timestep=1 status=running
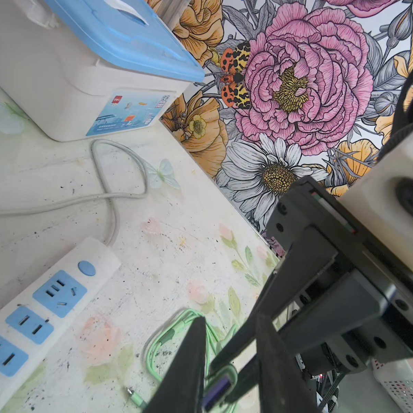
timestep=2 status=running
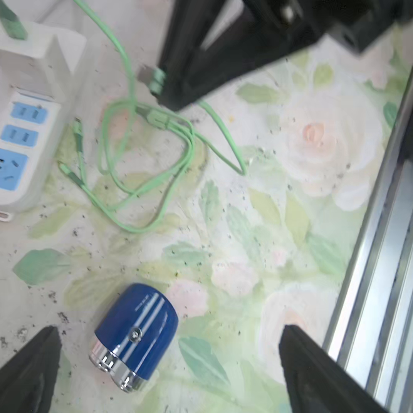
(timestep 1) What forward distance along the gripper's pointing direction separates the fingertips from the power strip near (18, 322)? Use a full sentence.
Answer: The along-axis distance from the fingertips to the power strip near (18, 322) works out to 0.071 m.
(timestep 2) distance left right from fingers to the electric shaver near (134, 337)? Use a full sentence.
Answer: The left/right displacement of the electric shaver near (134, 337) relative to the tool tip is 0.030 m to the left.
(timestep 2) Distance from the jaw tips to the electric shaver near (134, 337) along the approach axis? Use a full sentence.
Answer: Only counting the approach direction, the electric shaver near (134, 337) is forward of the fingertip plane by 0.073 m.
